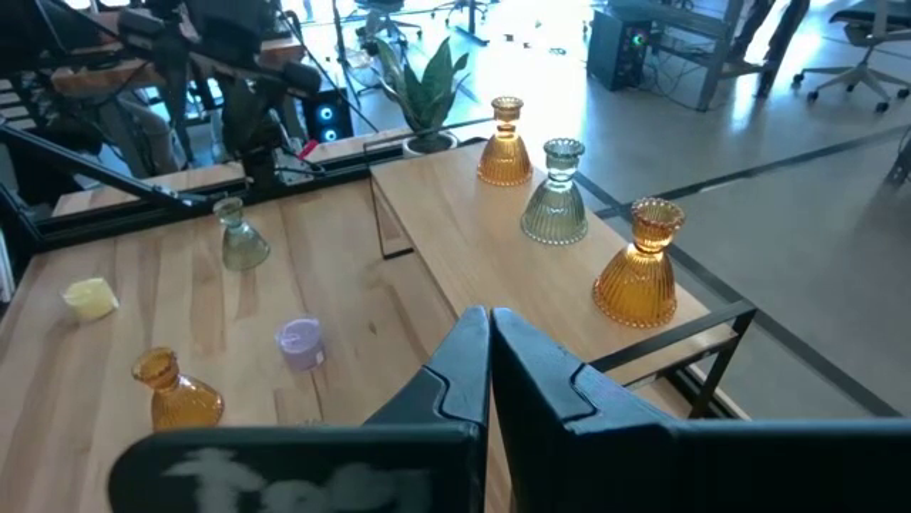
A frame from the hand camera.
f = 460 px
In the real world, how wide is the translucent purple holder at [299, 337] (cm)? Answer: 4.3 cm wide.
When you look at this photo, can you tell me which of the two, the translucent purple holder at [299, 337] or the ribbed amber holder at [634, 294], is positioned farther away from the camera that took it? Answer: The translucent purple holder lies farther out.
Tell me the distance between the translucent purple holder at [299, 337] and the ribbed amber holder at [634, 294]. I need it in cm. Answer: I'd say 35.6 cm.
